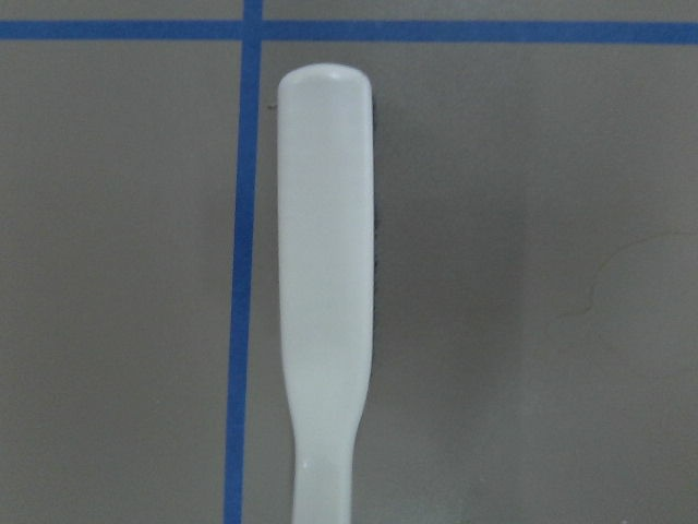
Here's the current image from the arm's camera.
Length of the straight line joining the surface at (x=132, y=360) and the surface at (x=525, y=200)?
Somewhere around 22.0cm.

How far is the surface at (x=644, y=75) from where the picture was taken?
It's about 23.2cm away.

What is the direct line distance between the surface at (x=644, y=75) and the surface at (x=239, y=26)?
Roughly 19.5cm.

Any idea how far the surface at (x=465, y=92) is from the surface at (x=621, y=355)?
Somewhere around 14.7cm.

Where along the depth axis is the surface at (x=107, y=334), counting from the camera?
It's 27.3cm away.

